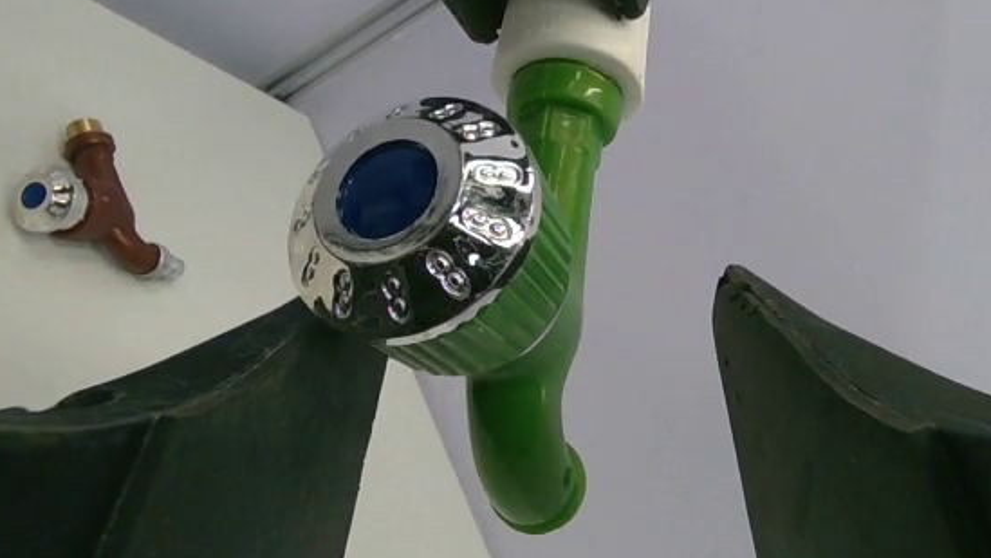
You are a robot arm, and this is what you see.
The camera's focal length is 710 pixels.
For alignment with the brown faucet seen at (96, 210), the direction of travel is left.
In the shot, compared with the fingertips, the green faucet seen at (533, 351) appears lower.
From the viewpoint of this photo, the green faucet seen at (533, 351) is 11 centimeters away.
